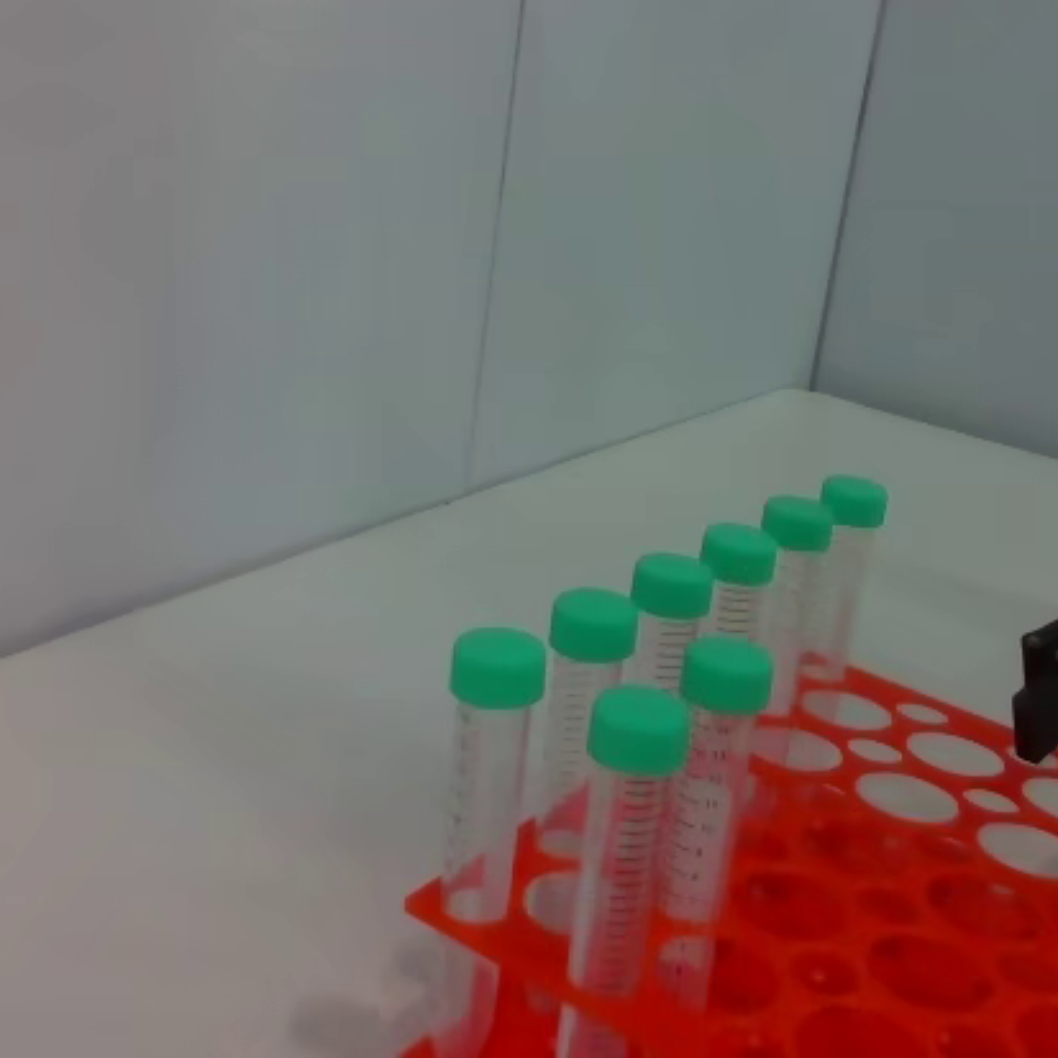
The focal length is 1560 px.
Q: Measure the width of the green cap @ column 639, row 723 from the image. (Unit: cm) Answer in JSON.
A: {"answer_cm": 2.2}
